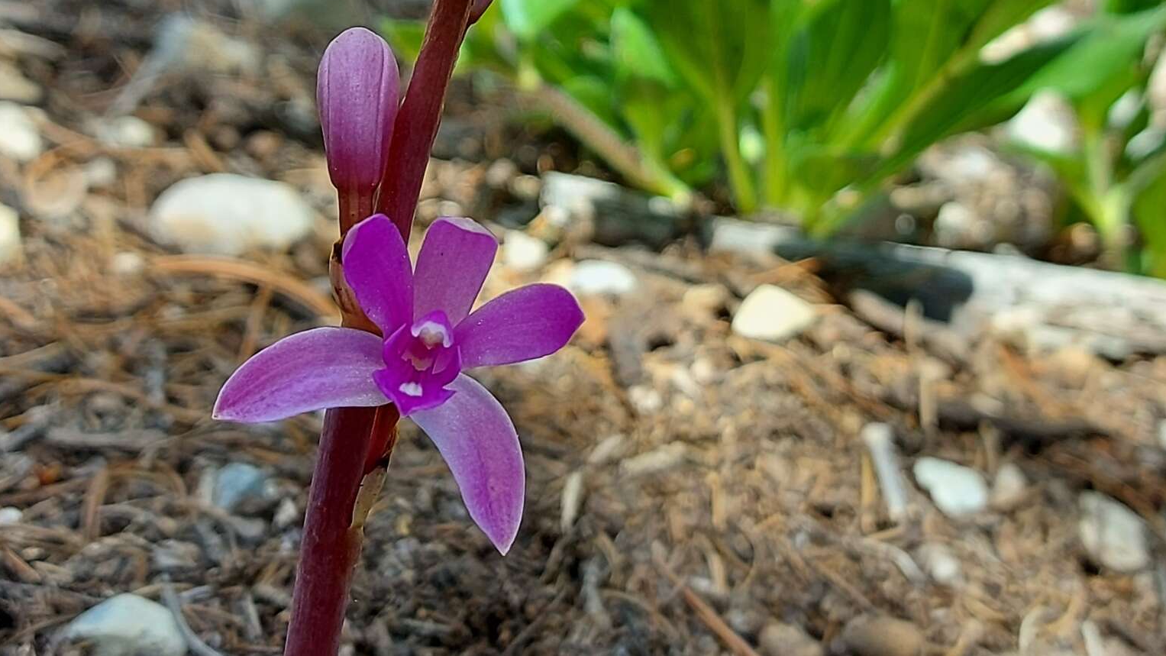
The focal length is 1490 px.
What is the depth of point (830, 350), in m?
0.30
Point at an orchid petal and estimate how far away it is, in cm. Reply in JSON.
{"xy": [481, 458], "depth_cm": 15.5}
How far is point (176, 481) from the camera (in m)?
0.23
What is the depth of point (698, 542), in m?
0.24
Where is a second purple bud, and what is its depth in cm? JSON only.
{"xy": [357, 108], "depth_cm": 15.4}
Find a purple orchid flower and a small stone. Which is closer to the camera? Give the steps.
Purple orchid flower: pixel (418, 357), depth ≈ 15.6 cm
Small stone: pixel (230, 214), depth ≈ 29.0 cm
Depths: 15.6 < 29.0
Closer to the camera: purple orchid flower
